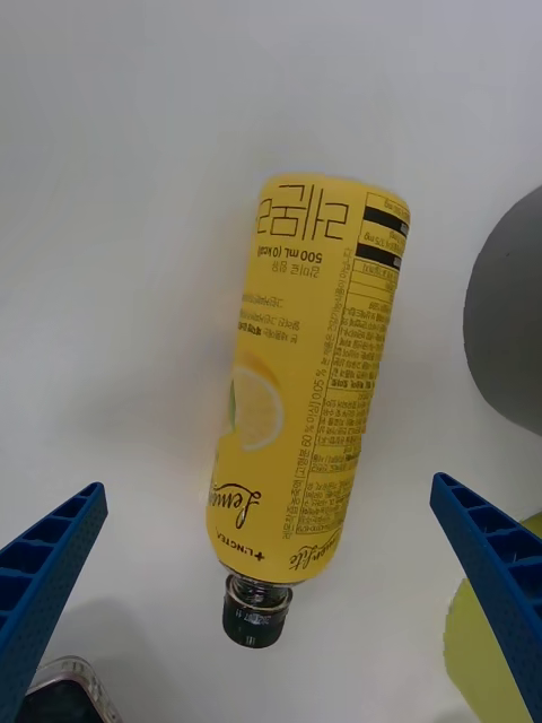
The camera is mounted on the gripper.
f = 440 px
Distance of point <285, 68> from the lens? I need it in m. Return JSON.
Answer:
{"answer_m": 0.202}
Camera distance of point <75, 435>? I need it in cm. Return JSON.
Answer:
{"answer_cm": 20.3}
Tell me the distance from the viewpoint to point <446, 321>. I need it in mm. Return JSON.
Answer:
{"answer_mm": 255}
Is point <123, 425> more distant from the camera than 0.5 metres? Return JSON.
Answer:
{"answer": false}
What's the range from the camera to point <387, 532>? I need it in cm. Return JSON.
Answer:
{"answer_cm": 27.0}
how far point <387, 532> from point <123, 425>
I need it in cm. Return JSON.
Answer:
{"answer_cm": 17.1}
